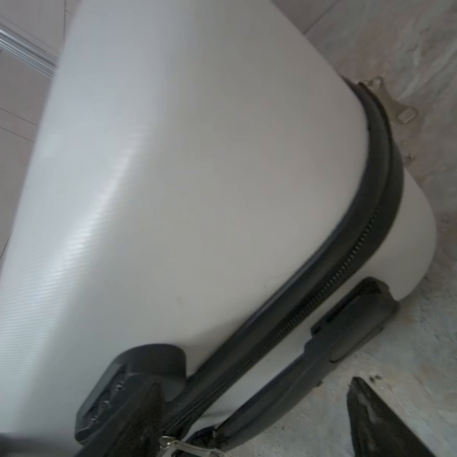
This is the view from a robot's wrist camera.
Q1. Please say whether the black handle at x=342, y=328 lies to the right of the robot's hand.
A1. yes

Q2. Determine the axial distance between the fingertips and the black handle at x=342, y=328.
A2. 0.038 m

